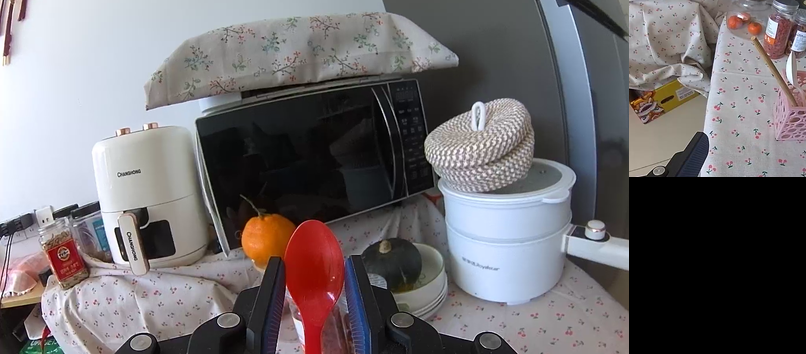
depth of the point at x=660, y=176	77mm.
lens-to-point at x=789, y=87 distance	272mm.
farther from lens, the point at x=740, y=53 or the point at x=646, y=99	The point at x=646, y=99.
